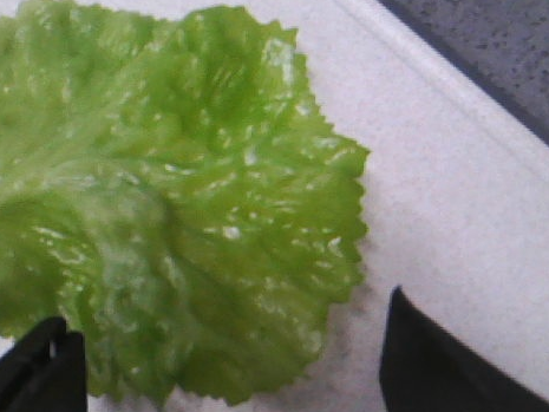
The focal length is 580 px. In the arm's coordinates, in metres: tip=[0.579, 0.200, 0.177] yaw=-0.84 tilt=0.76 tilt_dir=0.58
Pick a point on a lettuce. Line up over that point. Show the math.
Lettuce: at (141, 177)
Where the gripper would land: (228, 361)
Offset right in the picture ≈ -0.020 m
Offset up in the picture ≈ 0.042 m
Picture right, in the arm's axes = (cos(yaw), sin(yaw)) = (cos(-0.84), sin(-0.84)) = (0.667, -0.745)
Picture up, in the arm's axes = (-sin(yaw), cos(yaw)) = (0.745, 0.667)
Move = offset right × picture right + offset up × picture up = -0.020 × (0.667, -0.745) + 0.042 × (0.745, 0.667) = (0.018, 0.043) m
Target = tip + move = (0.579, 0.200) + (0.018, 0.043) = (0.597, 0.243) m
Distance to move = √(0.018² + 0.043²) = 0.047 m
Already lined up (within 0.02 m)? 0.047 ≥ 0.02, so no
